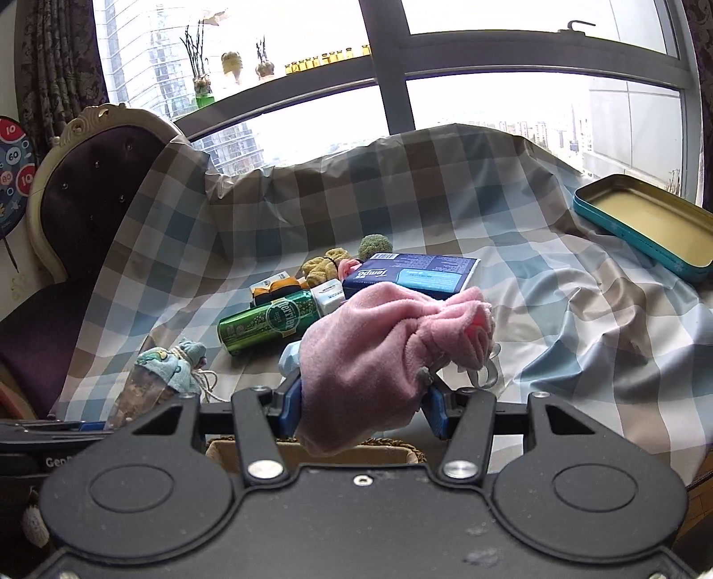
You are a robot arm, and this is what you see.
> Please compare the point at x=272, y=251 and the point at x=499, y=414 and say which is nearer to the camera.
the point at x=499, y=414
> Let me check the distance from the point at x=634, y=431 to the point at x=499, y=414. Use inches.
11.6 inches
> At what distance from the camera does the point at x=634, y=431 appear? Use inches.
9.3 inches
